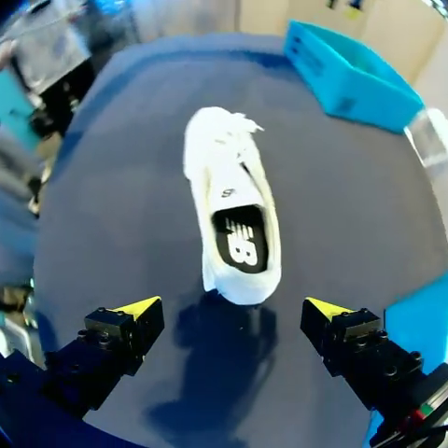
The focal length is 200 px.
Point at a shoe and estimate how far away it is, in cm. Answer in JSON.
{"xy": [223, 170], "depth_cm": 19.4}
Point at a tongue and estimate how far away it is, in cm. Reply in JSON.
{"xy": [233, 190], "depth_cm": 18.3}
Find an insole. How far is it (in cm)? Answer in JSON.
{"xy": [242, 243], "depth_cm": 22.8}
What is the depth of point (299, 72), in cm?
40.3
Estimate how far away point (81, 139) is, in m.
0.314
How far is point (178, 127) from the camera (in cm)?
32.1
